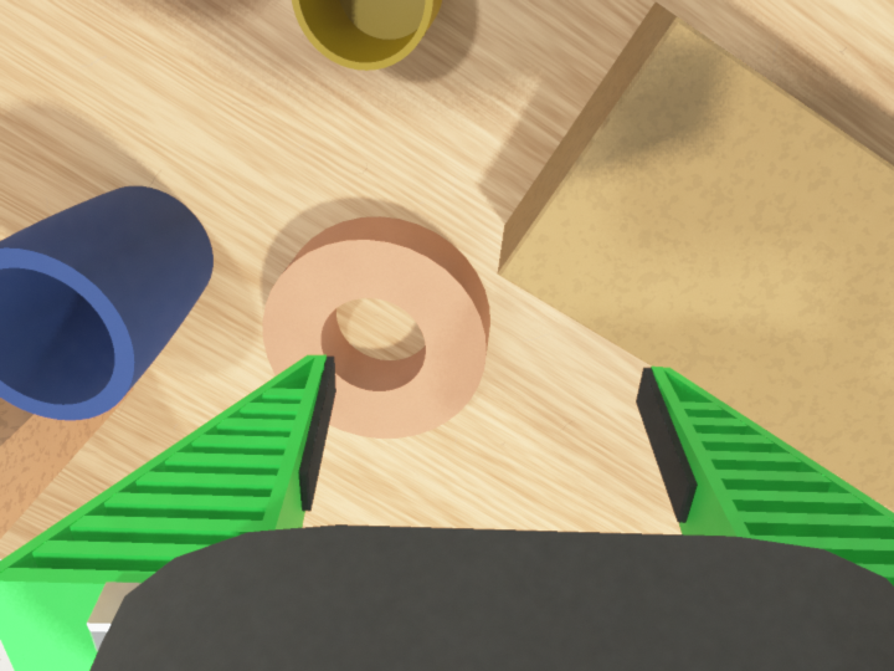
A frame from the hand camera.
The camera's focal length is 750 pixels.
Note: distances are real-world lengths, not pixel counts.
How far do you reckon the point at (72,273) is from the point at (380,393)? about 9.3 cm
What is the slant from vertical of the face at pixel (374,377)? about 0°
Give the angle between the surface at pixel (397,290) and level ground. about 0°
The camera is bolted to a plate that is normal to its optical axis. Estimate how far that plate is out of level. about 29°
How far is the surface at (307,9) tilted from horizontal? about 87°
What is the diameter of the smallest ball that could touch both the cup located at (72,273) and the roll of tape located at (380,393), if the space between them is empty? about 2.1 cm
